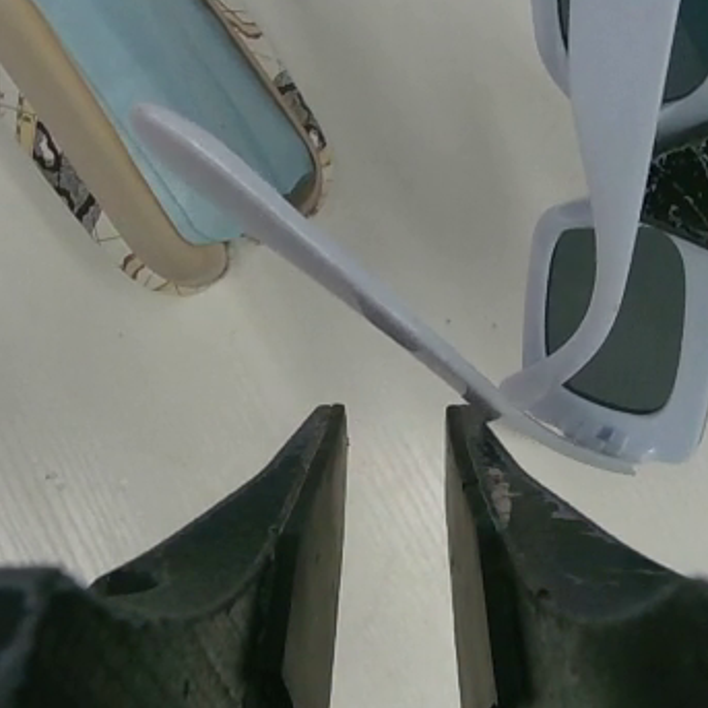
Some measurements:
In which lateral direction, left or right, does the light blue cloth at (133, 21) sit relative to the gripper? left
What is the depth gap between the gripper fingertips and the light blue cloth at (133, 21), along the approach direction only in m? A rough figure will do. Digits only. 0.20
